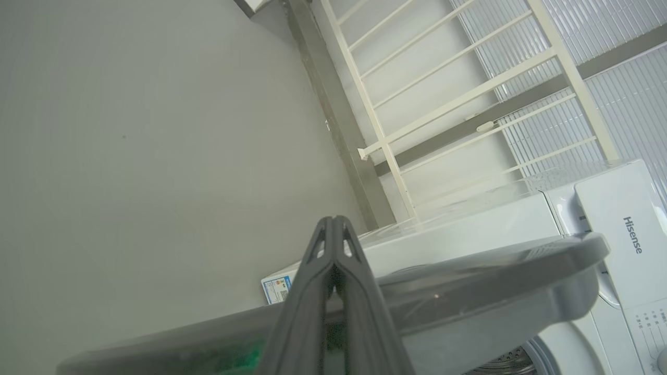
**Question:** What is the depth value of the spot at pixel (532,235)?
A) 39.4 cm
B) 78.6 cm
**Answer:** A)

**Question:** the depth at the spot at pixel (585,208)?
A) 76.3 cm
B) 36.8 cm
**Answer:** B)

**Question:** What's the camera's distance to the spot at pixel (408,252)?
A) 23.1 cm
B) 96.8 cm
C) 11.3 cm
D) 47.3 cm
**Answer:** D)

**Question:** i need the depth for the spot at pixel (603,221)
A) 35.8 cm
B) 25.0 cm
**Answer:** A)

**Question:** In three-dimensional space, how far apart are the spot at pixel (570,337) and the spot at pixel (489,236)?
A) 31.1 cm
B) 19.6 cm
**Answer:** B)

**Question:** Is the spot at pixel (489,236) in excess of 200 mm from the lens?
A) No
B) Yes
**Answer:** B)

